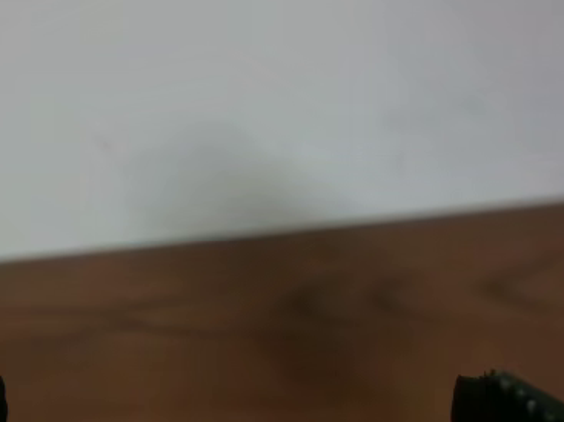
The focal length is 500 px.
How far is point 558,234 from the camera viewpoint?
21.85 inches

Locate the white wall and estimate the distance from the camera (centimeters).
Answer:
(243, 85), 44.7 centimeters

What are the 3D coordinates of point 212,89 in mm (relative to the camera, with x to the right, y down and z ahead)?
(-63, -109, 449)

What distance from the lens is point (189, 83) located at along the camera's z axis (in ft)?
1.451

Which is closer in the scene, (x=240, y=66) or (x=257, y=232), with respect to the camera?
(x=240, y=66)

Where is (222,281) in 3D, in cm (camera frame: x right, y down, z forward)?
(-6.9, 8.0, 56.4)

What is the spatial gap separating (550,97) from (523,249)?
0.526 feet

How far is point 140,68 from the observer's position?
1.406ft

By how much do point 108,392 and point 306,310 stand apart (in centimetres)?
22.1

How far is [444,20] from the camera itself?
415 millimetres

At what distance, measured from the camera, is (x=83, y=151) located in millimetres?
493

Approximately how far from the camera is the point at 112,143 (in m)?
0.488

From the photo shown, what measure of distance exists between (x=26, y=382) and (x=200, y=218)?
0.261 meters

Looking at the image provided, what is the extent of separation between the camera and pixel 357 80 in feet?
1.479

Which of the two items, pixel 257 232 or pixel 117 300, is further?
pixel 257 232

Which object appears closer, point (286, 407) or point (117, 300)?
point (286, 407)

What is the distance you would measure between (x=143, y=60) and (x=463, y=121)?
30.2 centimetres

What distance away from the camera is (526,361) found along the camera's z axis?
18.58 inches
